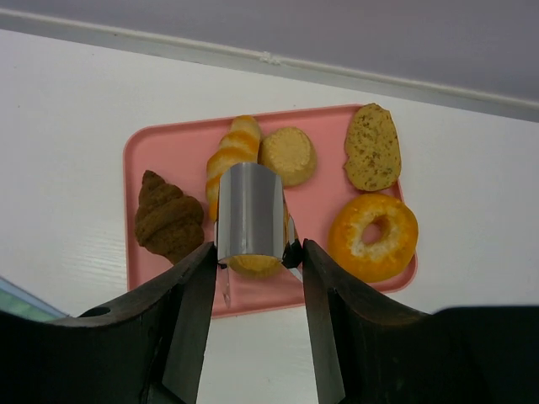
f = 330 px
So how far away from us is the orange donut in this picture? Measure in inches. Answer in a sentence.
By my estimate, the orange donut is 12.8 inches from the camera.

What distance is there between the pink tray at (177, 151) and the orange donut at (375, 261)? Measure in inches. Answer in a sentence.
The orange donut at (375, 261) lies at a distance from the pink tray at (177, 151) of about 9.8 inches.

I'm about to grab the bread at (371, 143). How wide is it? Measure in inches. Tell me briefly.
For the bread at (371, 143), the width is 2.4 inches.

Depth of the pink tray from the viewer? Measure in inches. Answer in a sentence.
Seen from the camera, the pink tray lies at a depth of 15.1 inches.

